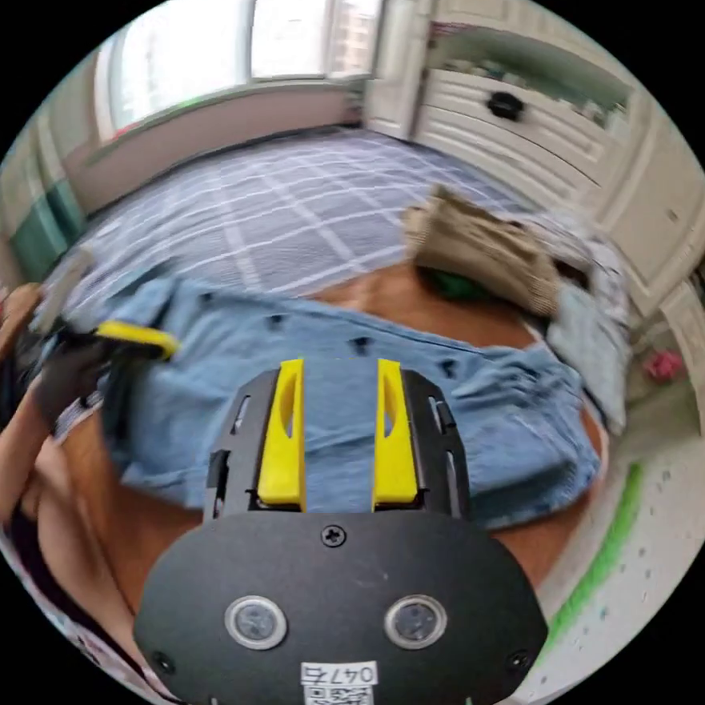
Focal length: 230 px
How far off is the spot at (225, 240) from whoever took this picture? Its depth is about 525 mm.
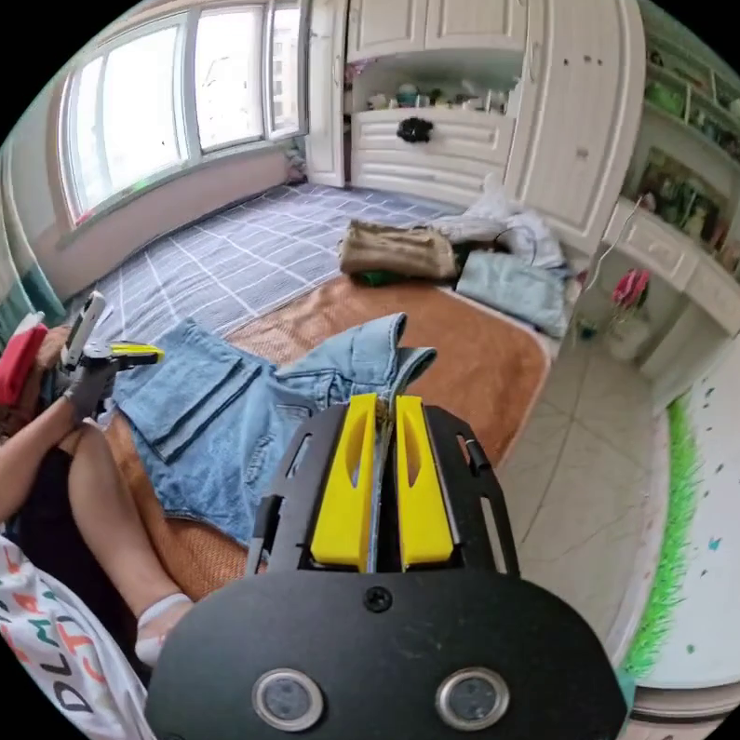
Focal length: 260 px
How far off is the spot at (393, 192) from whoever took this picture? Its depth is about 1479 mm.
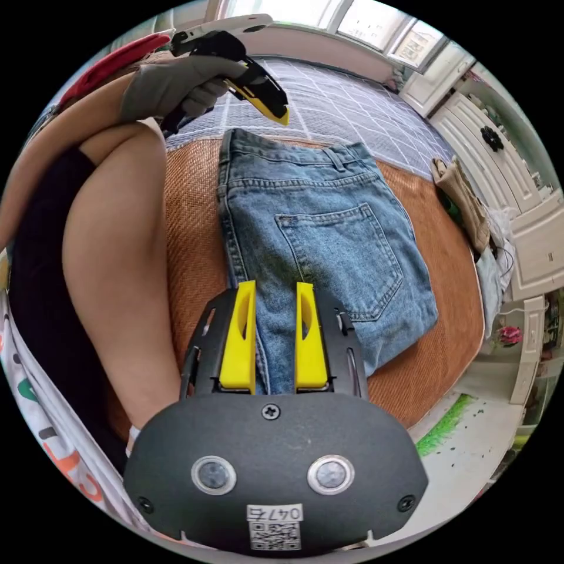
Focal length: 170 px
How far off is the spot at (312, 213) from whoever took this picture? Its depth is about 222 mm.
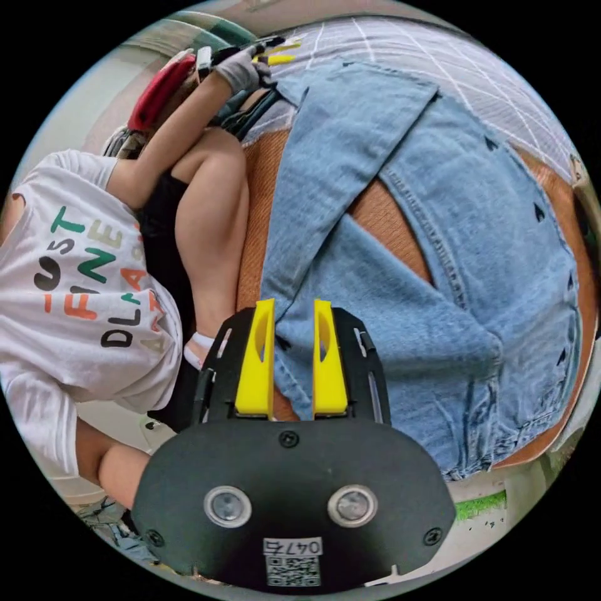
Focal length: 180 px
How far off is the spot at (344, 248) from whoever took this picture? Its depth is about 229 mm.
